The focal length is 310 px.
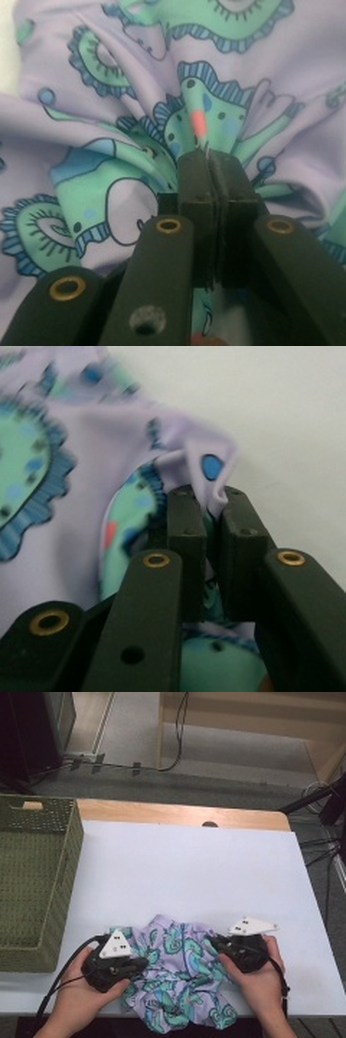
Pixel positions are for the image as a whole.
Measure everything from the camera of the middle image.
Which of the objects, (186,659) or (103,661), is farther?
(186,659)

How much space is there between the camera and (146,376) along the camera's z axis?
173mm

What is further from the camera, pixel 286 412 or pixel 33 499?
pixel 286 412

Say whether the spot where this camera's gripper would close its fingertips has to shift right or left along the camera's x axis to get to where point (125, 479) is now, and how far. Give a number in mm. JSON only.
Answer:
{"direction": "left", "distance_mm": 30}

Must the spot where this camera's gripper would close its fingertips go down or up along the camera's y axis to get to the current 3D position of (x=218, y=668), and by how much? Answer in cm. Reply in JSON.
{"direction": "down", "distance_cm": 3.3}

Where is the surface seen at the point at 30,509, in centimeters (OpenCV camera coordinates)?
(-5.2, -0.3, 11.7)

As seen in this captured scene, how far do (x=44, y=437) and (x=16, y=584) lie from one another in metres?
0.064

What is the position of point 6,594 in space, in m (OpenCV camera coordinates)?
(-0.055, 0.025, 0.105)

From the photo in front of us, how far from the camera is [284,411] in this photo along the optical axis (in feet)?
0.495

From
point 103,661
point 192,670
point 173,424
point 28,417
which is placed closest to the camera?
point 103,661

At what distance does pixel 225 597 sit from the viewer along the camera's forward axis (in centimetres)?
8.3

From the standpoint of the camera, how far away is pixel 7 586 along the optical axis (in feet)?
0.346

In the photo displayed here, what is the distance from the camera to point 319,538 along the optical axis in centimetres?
11.8

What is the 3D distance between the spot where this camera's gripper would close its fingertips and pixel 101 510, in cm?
4.1

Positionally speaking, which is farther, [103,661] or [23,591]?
[23,591]

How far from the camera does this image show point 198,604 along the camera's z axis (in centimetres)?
8.3

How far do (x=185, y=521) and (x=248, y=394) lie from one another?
103 mm

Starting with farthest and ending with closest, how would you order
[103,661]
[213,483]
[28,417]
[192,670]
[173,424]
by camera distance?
[28,417] > [173,424] > [213,483] > [192,670] > [103,661]

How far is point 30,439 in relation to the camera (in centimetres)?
13.6

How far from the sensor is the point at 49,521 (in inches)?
4.49

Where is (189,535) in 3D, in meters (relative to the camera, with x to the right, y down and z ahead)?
(0.004, 0.004, 0.079)

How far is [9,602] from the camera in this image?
104mm

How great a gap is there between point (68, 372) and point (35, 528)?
0.096 m

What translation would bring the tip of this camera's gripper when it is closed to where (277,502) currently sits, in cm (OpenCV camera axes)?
(3.1, -1.3, 1.5)

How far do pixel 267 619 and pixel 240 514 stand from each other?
3.0cm
